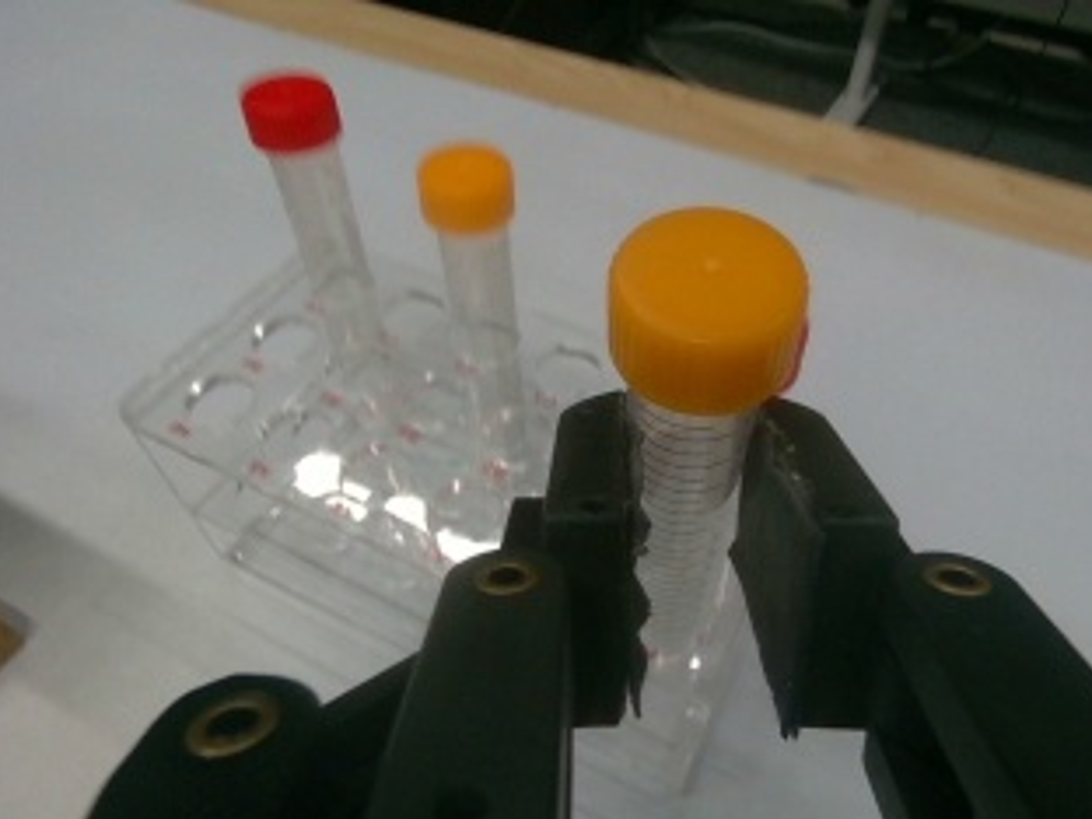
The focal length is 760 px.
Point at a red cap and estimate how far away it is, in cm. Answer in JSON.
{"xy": [288, 110], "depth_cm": 16.9}
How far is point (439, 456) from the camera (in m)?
0.178
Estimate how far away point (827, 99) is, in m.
1.710
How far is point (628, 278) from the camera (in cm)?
7.0
